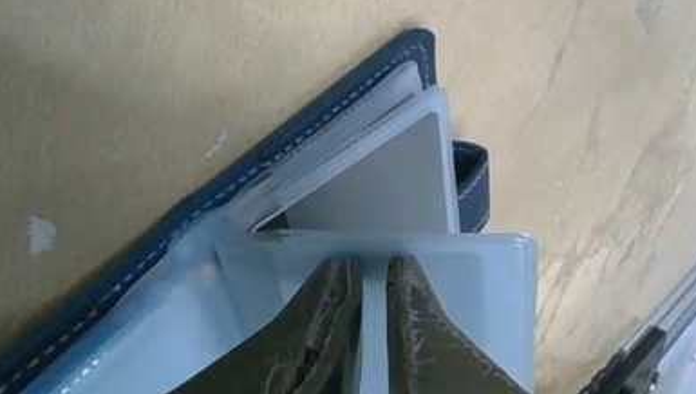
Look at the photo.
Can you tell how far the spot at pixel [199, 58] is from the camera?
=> approximately 6 in
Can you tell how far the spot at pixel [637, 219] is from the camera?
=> approximately 17 in
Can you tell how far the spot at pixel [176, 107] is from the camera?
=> approximately 6 in
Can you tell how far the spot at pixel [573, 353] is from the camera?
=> approximately 17 in
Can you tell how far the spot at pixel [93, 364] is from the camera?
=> approximately 6 in
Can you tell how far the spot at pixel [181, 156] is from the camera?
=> approximately 6 in
